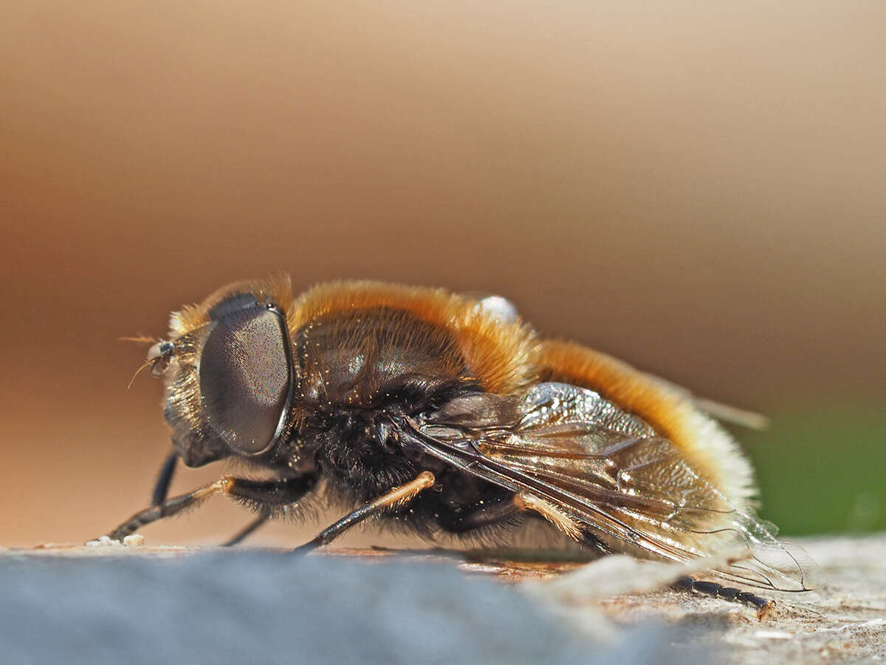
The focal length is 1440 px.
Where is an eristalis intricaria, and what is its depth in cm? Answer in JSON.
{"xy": [453, 426], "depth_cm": 2.6}
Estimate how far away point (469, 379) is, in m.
0.026
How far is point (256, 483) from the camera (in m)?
0.026
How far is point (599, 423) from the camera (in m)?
0.026
